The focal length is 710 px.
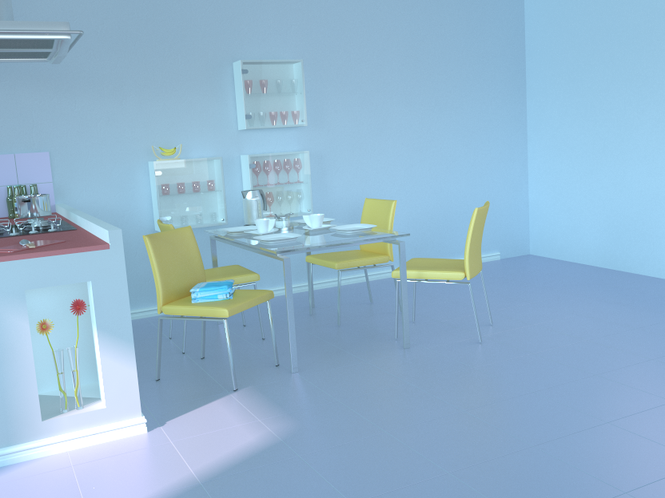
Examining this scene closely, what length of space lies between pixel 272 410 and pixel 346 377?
1.53ft

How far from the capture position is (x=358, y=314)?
440 cm

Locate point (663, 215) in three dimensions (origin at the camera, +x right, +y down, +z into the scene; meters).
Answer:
(2.24, -0.22, 4.80)

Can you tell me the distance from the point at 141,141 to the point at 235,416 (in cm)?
235

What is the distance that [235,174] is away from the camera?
487 cm

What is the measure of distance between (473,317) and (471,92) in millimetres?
2268

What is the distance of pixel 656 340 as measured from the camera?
11.5ft

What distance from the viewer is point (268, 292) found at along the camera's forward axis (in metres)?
3.41

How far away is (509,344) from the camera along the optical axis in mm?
3598

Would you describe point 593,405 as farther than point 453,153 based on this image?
No

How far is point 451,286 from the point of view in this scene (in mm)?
5035

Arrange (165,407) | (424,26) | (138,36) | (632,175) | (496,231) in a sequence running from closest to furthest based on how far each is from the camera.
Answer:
(165,407) < (138,36) < (632,175) < (424,26) < (496,231)

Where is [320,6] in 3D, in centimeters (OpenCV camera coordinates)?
(-8, -172, 502)

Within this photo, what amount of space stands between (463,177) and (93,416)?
12.6 feet

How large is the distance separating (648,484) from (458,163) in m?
3.84

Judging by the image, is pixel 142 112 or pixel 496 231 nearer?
pixel 142 112

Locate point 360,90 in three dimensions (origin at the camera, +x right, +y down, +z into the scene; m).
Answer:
(0.20, -1.17, 5.23)

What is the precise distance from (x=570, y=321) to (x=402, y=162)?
2013 millimetres

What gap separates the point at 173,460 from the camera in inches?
98.2

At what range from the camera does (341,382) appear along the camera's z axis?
3.19 m

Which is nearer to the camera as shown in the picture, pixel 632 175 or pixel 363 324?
pixel 363 324

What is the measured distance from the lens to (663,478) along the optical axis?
2.16m

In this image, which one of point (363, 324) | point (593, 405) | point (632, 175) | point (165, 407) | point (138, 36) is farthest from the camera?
point (632, 175)
